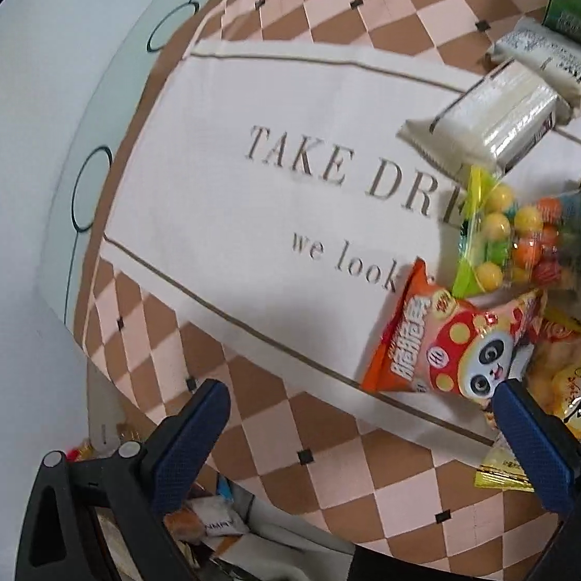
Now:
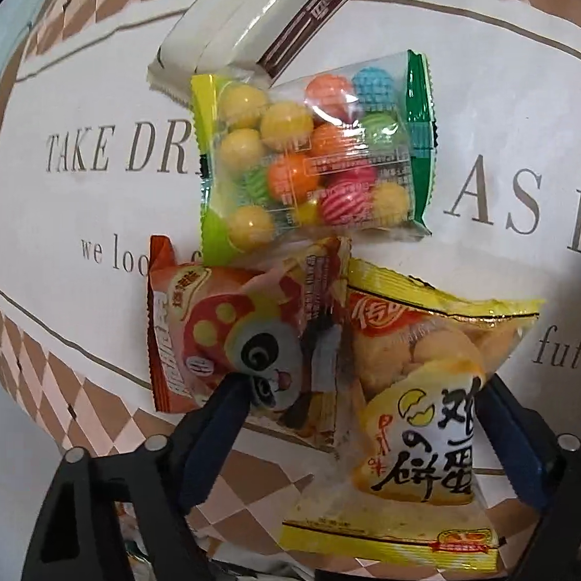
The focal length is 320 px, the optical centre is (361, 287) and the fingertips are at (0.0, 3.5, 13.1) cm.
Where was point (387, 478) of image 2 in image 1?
[574, 411]
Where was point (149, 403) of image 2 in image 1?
[324, 387]
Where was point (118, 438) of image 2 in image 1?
[253, 417]
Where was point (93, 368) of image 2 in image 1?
[259, 348]
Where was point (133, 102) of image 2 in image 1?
[376, 139]
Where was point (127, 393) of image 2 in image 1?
[296, 377]
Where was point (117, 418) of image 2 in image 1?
[265, 399]
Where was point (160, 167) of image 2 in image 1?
[404, 204]
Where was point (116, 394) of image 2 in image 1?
[278, 376]
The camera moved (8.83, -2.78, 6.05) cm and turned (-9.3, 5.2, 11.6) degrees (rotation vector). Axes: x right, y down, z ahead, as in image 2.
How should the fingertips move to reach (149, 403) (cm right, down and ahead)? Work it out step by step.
Match in image 1: (324, 387)
Lens distortion: too large to triangulate
Depth ≈ 14.0 cm
Right of the camera ≈ -11.7 cm
Down from the camera ≈ 6.4 cm
Offset = (right, down, depth) - fingertips = (-11.7, 6.4, 14.0) - (0.0, 3.5, 13.1) = (-11.7, 2.9, 0.9) cm
Would closing now pinch that exact spot? no
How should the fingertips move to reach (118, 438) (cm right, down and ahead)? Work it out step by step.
Match in image 1: (253, 417)
Lens distortion: too large to triangulate
Depth ≈ 14.9 cm
Right of the camera ≈ -16.1 cm
Down from the camera ≈ 10.0 cm
Offset = (right, down, depth) - fingertips = (-16.1, 10.0, 14.9) - (0.0, 3.5, 13.1) = (-16.1, 6.5, 1.8) cm
Would closing now pinch that exact spot? no
